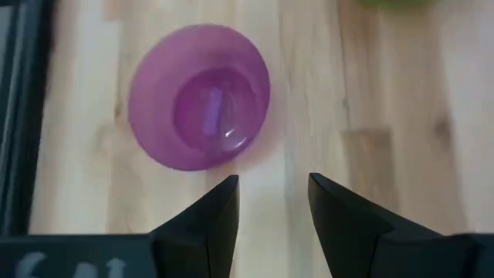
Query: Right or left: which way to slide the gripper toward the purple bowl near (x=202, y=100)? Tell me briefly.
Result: Left, that's it.
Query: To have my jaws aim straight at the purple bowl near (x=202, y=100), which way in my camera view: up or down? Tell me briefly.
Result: Up in the wrist-cam view.
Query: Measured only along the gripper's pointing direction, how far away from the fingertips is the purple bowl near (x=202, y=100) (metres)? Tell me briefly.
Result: Approximately 0.138 m.
